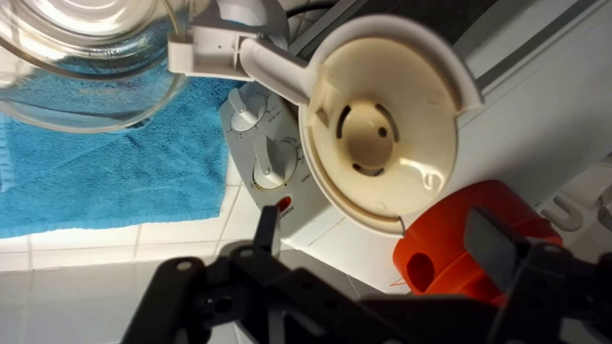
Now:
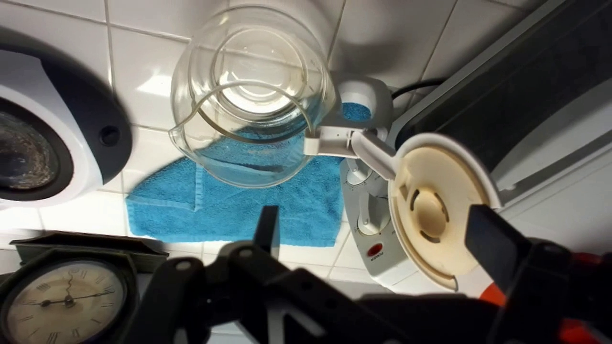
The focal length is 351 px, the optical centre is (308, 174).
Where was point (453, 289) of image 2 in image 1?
[399, 234]
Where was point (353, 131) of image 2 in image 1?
[242, 37]
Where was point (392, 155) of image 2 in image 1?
[303, 66]
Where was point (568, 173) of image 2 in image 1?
[494, 85]
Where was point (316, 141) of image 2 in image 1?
[189, 50]
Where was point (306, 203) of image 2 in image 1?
[179, 166]
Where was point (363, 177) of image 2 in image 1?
[254, 120]
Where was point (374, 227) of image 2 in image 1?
[277, 177]
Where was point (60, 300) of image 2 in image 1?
out of view
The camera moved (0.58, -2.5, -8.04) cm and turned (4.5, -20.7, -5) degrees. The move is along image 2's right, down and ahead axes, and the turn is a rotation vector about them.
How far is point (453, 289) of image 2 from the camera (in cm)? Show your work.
Match in image 1: (399, 234)
Lens distortion: small
With the camera's turn undone = (399, 234) rotated by (-4.5, 20.7, 5) degrees = (551, 293)
Parallax in x = 551 - 453 = 98 px
Pixels from centre = 551 - 308 = 243 px
Depth = (focal length × move right - pixels from centre × move ahead) / parallax = (351 × 0.58 - 243 × (-8.04)) / 98 = (203.58 - (-1953.72)) / 98 = 2157.3 / 98 = 22.0 cm
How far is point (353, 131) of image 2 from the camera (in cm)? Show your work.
Match in image 1: (242, 37)
Lens distortion: small
With the camera's turn undone = (242, 37) rotated by (-4.5, 20.7, 5) degrees = (381, 68)
Parallax in y = 68 - 131 = -63 px
Pixels from centre = 68 - 174 = -106 px
Depth = (focal length × move down - pixels from centre × move ahead) / parallax = (351 × (-2.5) - (-106) × (-8.04)) / (-63) = (-877.5 - 852.24) / (-63) = -1729.74 / (-63) = 27.5 cm
